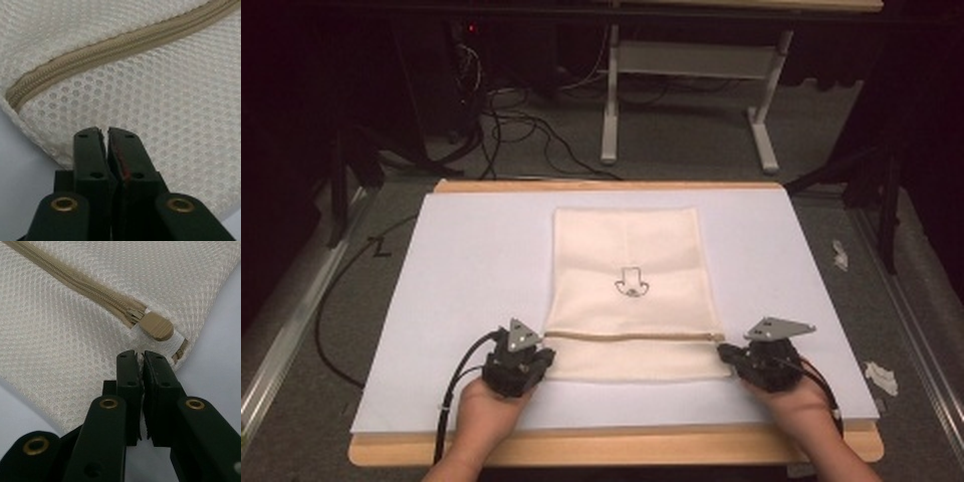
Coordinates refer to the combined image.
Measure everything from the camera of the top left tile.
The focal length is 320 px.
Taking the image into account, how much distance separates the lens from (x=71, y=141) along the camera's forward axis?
123 mm

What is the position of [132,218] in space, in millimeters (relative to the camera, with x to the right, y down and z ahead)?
(3, 24, 79)

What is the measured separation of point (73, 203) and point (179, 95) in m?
0.097

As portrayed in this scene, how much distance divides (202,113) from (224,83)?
0.028m

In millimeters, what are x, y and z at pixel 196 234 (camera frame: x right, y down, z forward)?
(15, 23, 64)

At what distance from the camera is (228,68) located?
6.88 inches

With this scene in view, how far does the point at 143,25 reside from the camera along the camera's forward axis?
0.168 metres

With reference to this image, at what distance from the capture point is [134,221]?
79 millimetres

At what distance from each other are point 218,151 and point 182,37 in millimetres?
71

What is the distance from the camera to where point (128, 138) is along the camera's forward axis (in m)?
0.098

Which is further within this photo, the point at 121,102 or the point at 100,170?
the point at 121,102

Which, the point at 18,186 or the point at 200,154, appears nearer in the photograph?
the point at 18,186

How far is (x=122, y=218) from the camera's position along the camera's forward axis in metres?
0.080

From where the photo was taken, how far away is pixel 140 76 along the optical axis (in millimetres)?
154

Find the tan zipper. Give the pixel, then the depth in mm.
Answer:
(157,34), 171 mm

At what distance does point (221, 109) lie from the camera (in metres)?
0.154

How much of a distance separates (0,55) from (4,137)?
3.7 cm

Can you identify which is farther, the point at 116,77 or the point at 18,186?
the point at 116,77
